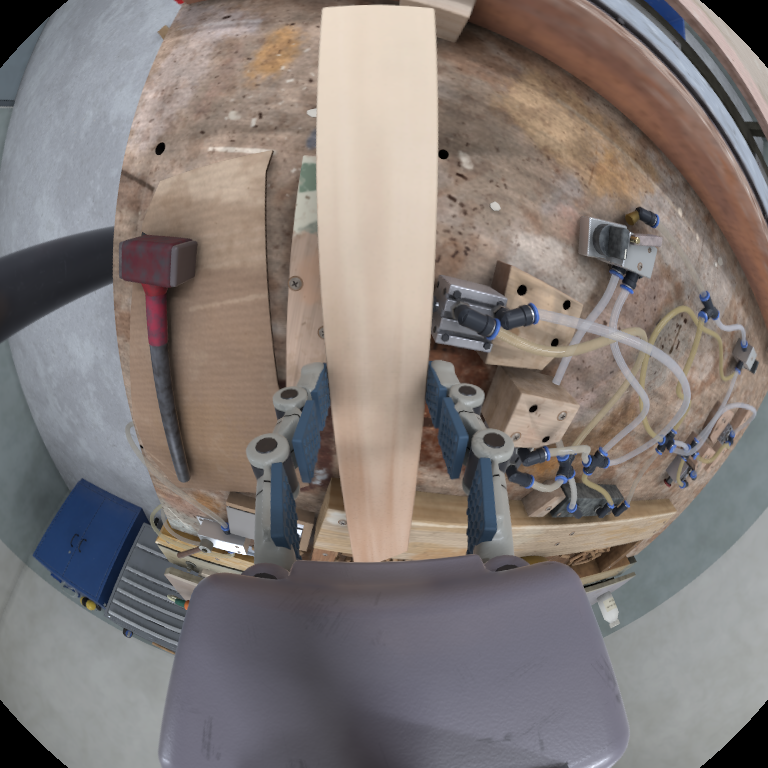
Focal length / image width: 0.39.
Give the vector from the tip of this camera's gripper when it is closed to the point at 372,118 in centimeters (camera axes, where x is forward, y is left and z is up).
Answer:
(-5.3, 0.2, 11.3)

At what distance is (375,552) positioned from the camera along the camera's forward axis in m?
0.236

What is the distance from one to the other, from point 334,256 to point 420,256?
0.118ft

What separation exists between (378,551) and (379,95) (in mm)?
305

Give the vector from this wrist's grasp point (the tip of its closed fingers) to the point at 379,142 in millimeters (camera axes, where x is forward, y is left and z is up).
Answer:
(-48, -1, 103)

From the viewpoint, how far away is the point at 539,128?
0.158 metres

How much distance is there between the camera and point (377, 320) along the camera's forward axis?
0.433ft

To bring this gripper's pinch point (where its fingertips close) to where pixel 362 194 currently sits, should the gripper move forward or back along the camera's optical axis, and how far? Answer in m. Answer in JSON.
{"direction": "back", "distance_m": 0.036}

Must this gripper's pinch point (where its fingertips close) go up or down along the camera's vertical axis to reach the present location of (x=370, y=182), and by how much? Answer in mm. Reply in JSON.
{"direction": "up", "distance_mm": 87}

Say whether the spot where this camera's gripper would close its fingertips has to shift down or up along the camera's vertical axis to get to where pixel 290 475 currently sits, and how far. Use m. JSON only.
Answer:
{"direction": "down", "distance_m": 0.025}

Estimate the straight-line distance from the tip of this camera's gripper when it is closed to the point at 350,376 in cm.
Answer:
1.8

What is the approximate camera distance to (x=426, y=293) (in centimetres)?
12.6

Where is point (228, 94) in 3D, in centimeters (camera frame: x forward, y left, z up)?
(13.5, 12.4, 23.2)

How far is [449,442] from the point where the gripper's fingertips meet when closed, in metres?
0.044

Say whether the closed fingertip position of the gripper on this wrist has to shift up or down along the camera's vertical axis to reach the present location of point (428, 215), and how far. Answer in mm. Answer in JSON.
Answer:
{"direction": "up", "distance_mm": 76}

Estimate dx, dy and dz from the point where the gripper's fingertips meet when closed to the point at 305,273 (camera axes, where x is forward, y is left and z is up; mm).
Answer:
(55, 52, 84)

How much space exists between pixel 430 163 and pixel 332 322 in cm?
8.2

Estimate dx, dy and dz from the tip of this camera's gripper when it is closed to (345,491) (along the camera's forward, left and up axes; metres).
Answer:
(0.050, 0.023, -0.065)

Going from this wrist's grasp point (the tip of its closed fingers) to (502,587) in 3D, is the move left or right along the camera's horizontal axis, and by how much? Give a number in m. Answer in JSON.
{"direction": "right", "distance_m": 0.023}

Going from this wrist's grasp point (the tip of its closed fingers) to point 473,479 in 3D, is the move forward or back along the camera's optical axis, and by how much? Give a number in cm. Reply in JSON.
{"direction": "back", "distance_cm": 4.8}
